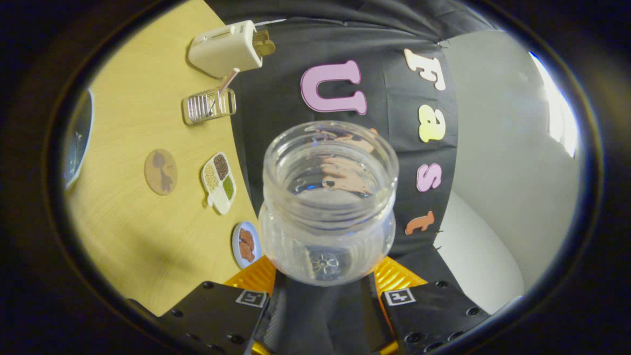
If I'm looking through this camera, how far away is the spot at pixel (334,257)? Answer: About 3.4 in.
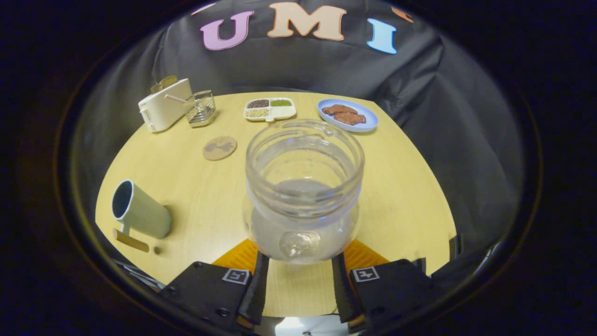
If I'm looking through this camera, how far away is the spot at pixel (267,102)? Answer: About 17.0 in.
